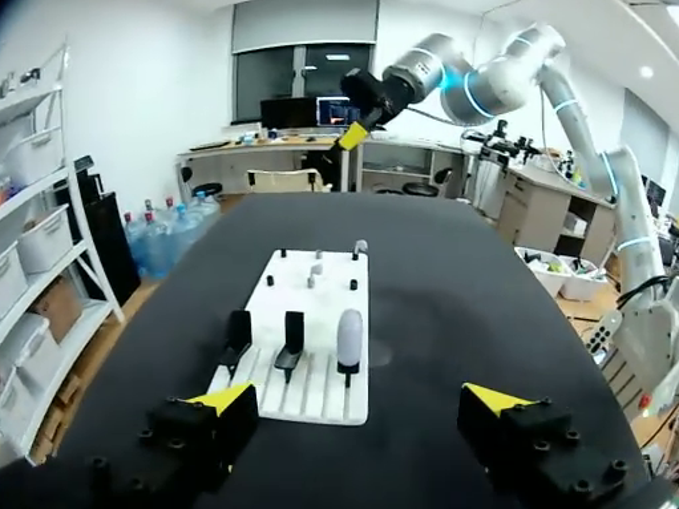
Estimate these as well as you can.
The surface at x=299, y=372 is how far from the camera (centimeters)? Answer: 26.1 cm
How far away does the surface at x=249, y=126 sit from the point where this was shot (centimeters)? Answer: 284.2 cm
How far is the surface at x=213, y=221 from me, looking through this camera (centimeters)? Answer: 183.0 cm
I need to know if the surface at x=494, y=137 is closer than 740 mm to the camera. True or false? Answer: false
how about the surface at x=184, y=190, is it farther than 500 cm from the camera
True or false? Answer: false
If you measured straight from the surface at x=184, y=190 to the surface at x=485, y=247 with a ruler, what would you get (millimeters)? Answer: 2737 mm
